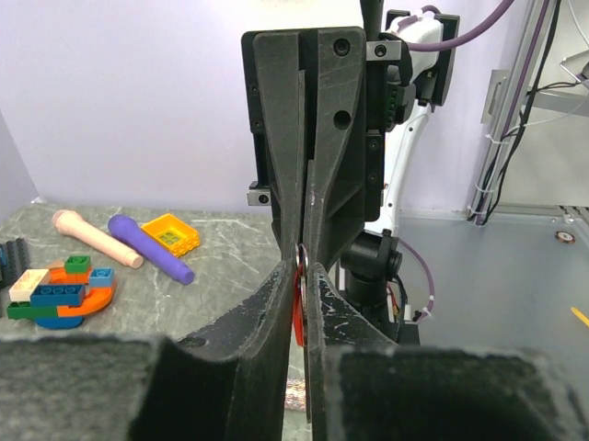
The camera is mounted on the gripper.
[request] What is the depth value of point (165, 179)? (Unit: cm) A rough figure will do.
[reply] Around 90 cm.
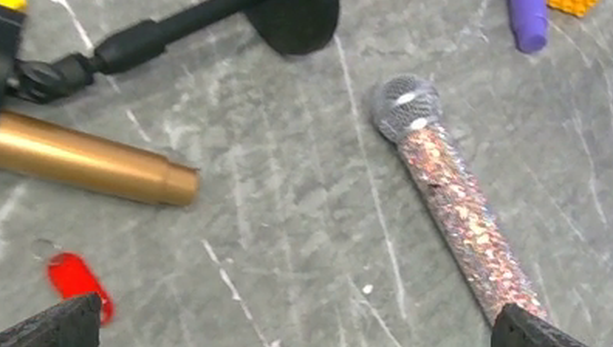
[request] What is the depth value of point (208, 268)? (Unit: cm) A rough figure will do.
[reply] Around 42 cm.
